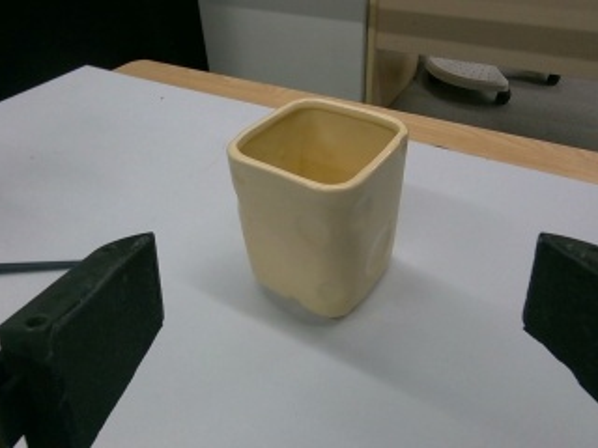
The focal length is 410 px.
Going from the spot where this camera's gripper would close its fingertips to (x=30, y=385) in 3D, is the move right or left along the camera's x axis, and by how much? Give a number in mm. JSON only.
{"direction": "left", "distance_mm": 50}

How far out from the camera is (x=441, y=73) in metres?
1.725

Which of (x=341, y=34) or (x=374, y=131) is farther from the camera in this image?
(x=341, y=34)

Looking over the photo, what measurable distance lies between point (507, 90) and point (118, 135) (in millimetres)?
1634

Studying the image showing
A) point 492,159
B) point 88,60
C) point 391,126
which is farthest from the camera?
point 88,60

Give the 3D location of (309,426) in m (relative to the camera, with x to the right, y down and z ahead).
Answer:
(0.006, 0.106, 0.211)

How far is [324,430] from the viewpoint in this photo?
0.209 metres

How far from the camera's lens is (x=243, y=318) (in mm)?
264

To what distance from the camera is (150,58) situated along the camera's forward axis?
57.52 inches

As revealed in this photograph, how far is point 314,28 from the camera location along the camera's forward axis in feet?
4.795

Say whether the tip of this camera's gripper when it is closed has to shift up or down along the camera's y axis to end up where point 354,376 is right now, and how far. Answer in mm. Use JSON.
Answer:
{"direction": "down", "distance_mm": 78}

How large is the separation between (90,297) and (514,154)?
44.3cm

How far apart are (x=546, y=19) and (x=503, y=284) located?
1190 mm

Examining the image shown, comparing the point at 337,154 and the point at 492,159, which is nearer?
the point at 337,154

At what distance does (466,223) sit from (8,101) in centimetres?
59.5

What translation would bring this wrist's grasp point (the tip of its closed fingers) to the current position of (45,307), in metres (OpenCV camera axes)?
(-0.050, 0.005, -0.049)

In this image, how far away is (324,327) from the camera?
256mm

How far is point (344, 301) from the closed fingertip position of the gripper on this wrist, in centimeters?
13.7

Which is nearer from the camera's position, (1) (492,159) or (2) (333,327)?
(2) (333,327)

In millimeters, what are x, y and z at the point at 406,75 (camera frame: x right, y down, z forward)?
(483, -667, 1810)

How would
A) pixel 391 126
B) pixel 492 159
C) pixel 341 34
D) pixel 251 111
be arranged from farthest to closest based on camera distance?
pixel 341 34
pixel 251 111
pixel 492 159
pixel 391 126

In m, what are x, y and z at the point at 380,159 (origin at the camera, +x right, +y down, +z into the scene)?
(0.040, -0.032, 0.200)

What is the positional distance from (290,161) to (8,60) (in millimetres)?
1178

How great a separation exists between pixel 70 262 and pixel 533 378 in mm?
322

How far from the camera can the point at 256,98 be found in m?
0.551

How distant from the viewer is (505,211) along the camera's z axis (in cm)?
32.7

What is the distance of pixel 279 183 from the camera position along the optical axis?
0.199 m
